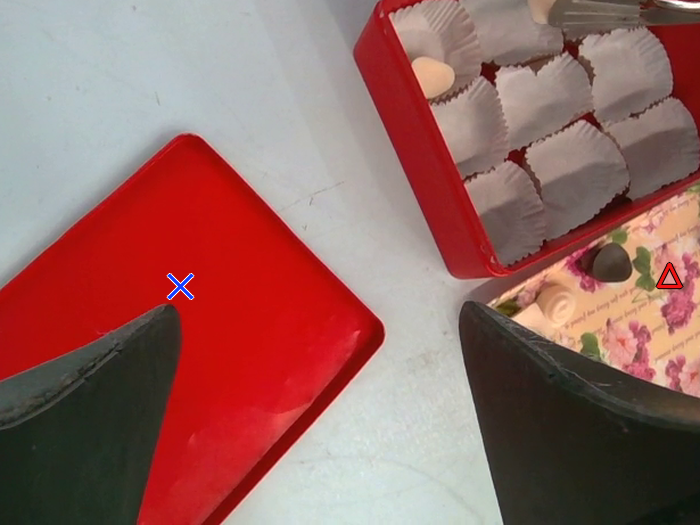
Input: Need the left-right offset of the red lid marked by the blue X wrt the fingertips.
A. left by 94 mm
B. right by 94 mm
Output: A. left by 94 mm
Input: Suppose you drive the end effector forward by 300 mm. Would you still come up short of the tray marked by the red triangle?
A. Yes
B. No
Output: B. No
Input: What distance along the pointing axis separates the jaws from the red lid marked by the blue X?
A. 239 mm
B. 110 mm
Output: B. 110 mm
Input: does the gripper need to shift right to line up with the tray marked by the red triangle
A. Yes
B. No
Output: A. Yes
